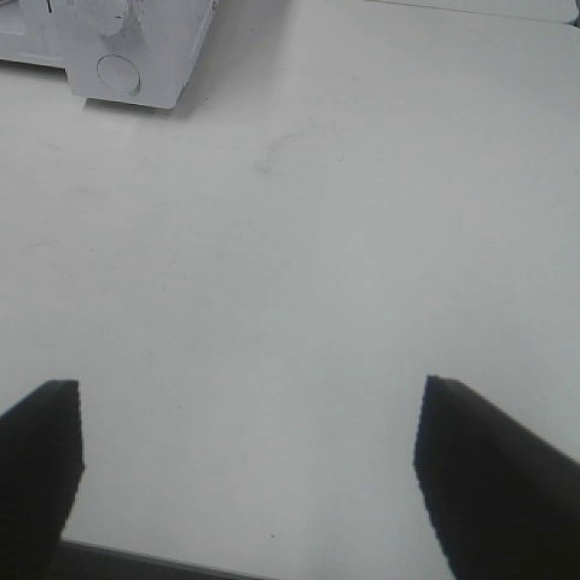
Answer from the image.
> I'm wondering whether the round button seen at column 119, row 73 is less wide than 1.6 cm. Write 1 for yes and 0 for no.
0
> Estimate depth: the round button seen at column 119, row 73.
About 19.9 in.
